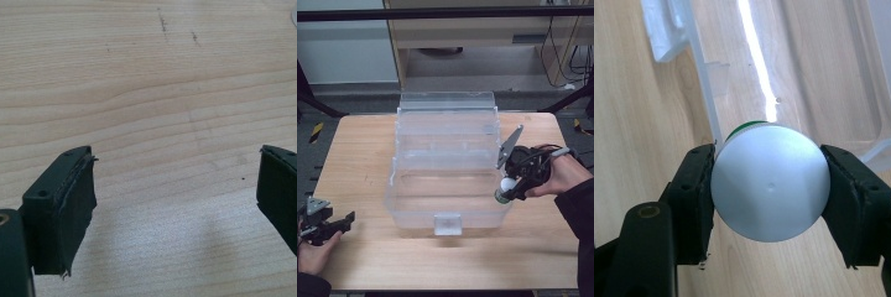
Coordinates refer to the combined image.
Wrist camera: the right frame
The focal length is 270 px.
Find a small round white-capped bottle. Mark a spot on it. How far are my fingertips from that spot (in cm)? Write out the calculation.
Where the fingertips would meet: pixel (764, 163), depth: about 11.2 cm
Small round white-capped bottle: pixel (769, 182), depth: about 8.5 cm
Ahead = object depth - fingertip depth = 8.5 - 11.2 = -2.7 cm
Right of the fingertips: about -0.1 cm
Down from the fingertips: about 0.4 cm
Straight-line distance = sqrt(ahead^2 + right^2 + down^2) = sqrt((-2.7)^2 + (-0.1)^2 + 0.4^2) = 2.7 cm
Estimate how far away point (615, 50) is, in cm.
27.8
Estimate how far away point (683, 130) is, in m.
0.281
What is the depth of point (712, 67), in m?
0.284
